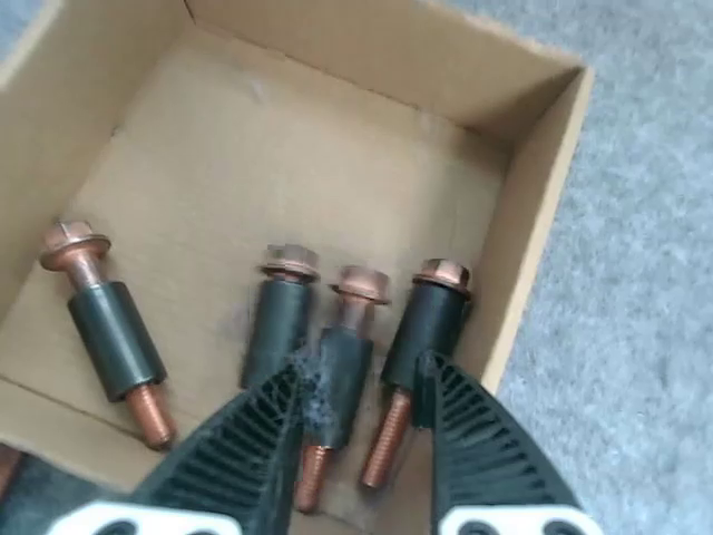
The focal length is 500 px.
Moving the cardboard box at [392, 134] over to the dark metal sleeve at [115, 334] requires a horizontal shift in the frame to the left.
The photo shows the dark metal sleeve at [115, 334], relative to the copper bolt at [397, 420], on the left.
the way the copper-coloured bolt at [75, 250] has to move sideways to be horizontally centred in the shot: right.
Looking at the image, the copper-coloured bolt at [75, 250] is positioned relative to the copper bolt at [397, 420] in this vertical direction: up.
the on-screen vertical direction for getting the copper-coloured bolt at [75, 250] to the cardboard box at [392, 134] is up
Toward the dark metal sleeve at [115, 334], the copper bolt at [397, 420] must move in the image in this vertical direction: up.
